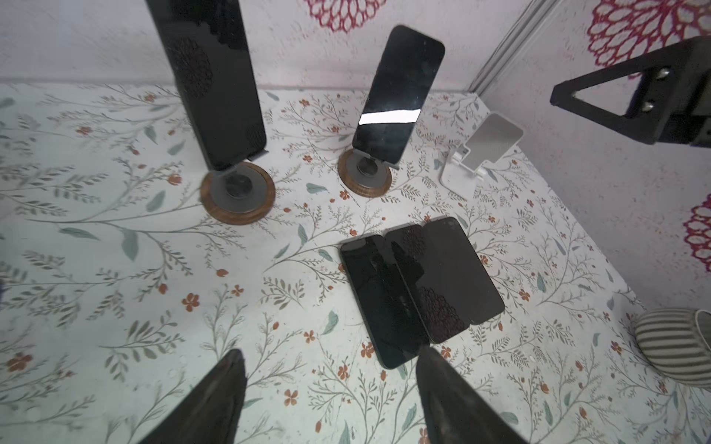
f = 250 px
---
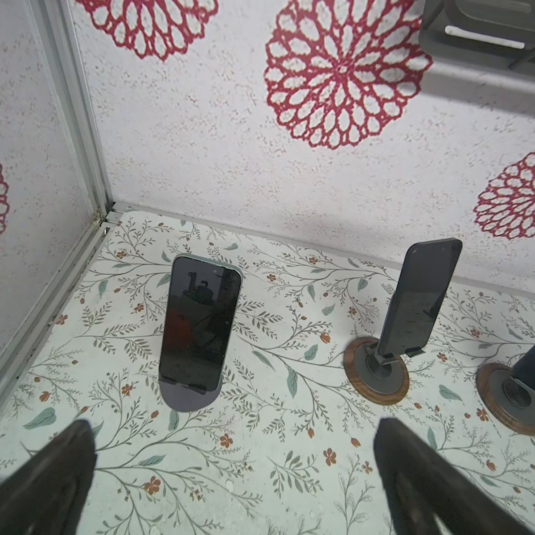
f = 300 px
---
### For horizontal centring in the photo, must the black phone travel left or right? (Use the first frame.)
Right.

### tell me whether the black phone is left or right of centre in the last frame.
Right.

